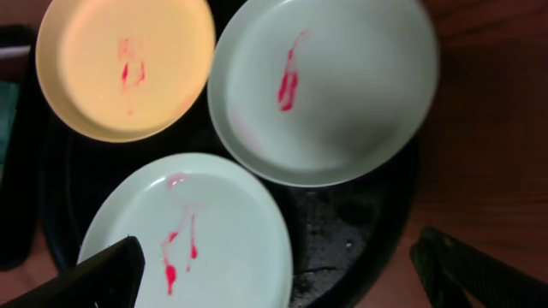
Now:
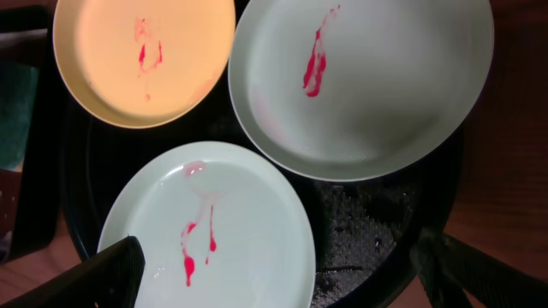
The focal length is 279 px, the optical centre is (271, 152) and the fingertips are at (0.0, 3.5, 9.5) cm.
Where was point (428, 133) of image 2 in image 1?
[389, 140]
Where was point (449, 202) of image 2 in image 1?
[409, 203]
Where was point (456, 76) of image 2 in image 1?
[410, 89]
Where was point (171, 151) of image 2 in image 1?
[153, 163]
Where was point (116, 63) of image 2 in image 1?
[99, 80]
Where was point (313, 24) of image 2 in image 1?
[286, 45]
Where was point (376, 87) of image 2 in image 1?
[343, 101]
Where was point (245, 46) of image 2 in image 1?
[224, 65]
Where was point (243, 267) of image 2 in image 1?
[224, 273]
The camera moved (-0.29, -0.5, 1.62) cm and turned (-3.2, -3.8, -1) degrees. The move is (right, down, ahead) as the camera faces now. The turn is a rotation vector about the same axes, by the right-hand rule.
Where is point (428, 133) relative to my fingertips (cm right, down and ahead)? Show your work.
In image 1: (389, 140)
Lens distortion: small
Without the rotation = (389, 140) rotated by (3.2, 3.8, 1) degrees = (412, 126)
Disparity in x = 412 − 428 = -16 px
Pixels from centre = 412 − 271 = 141 px
Depth = (focal length × move right − pixels from centre × move ahead) / disparity = (279 × (-0.29) − 141 × 1.62) / (-16) = (-80.91 − 228.42) / (-16) = -309.33 / (-16) = 19.3 cm
Right of the camera ≈ 11.0 cm
Down from the camera ≈ -1.4 cm
From the fingertips = (right, down, depth) − fingertips = (11.0, -1.4, 19.3) − (0.0, 3.5, 9.5) = (11.0, -4.9, 9.8) cm
Between the fingers? no
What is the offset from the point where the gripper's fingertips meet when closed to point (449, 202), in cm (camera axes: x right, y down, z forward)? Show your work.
In image 1: (409, 203)
Lens distortion: small
Without the rotation = (409, 203) rotated by (3.2, 3.8, 1) degrees = (431, 191)
Disparity in x = 431 − 449 = -18 px
Pixels from centre = 431 − 271 = 160 px
Depth = (focal length × move right − pixels from centre × move ahead) / disparity = (279 × (-0.29) − 160 × 1.62) / (-18) = (-80.91 − 259.2) / (-18) = -340.11 / (-18) = 18.9 cm
Right of the camera = (x − centre x) × depth / focal length = (449 − 271) × 18.9 / 279 = 12.1 cm
Down from the camera = (y − centre y) × depth / focal length = (202 − 152) × 18.9 / 279 = 3.4 cm
From the fingertips = (right, down, depth) − fingertips = (12.1, 3.4, 18.9) − (0.0, 3.5, 9.5) = (12.1, -0.1, 9.4) cm
Between the fingers? no
